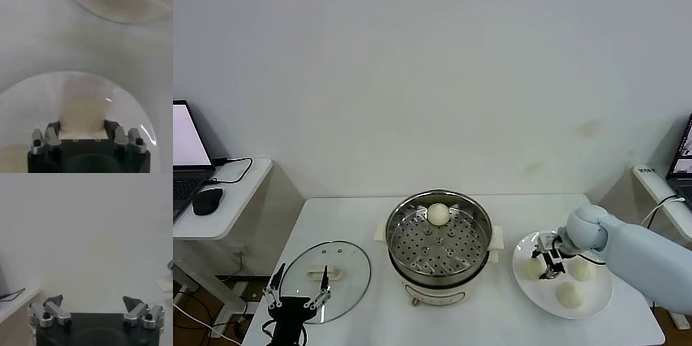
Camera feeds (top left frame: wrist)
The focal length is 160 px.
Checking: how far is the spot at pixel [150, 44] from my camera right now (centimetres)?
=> 29.5 centimetres
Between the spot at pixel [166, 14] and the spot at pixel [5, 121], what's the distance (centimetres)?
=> 33.9 centimetres
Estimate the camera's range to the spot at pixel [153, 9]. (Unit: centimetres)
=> 29.5 centimetres
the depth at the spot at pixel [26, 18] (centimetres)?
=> 23.4 centimetres
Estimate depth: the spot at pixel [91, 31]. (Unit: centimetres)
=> 26.3 centimetres
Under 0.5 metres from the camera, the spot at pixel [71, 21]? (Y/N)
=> Y
